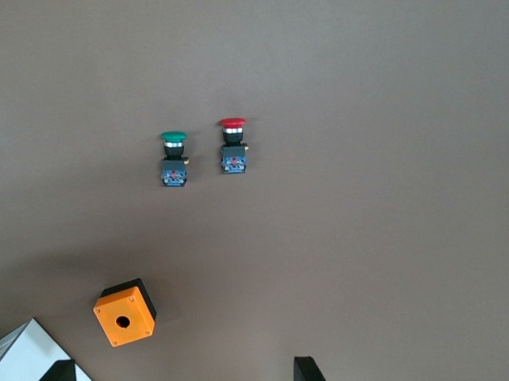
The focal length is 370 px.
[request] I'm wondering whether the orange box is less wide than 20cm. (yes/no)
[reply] Yes.
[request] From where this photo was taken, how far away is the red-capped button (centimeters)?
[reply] 52.7
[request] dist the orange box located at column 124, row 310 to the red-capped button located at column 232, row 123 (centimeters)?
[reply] 33.0
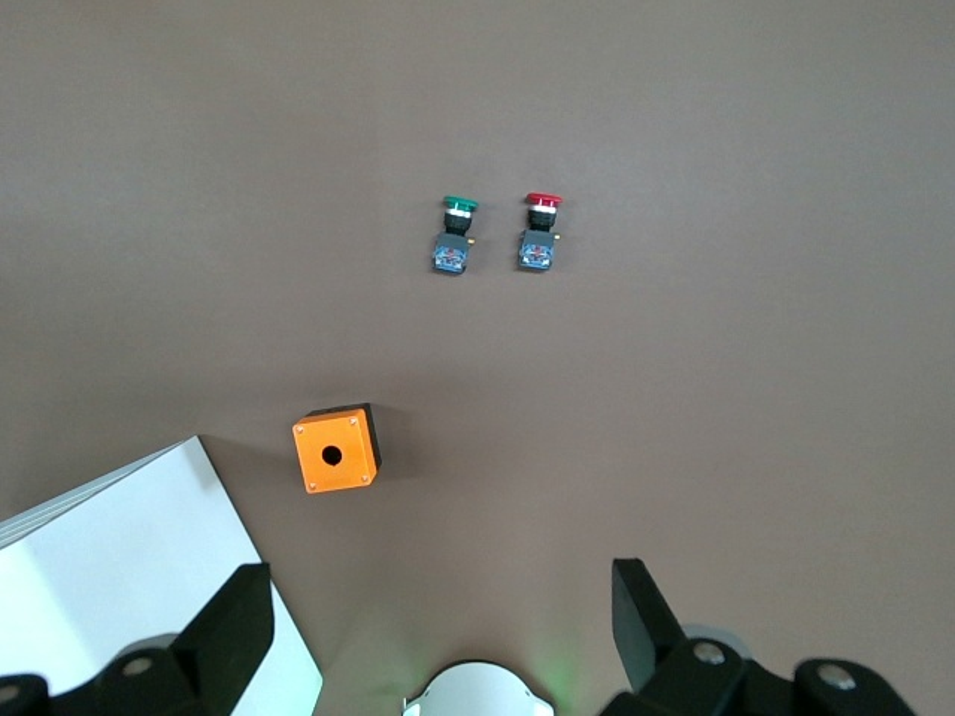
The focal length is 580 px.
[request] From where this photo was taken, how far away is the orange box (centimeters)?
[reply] 61.2
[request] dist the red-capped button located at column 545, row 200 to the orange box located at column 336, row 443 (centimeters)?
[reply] 33.7
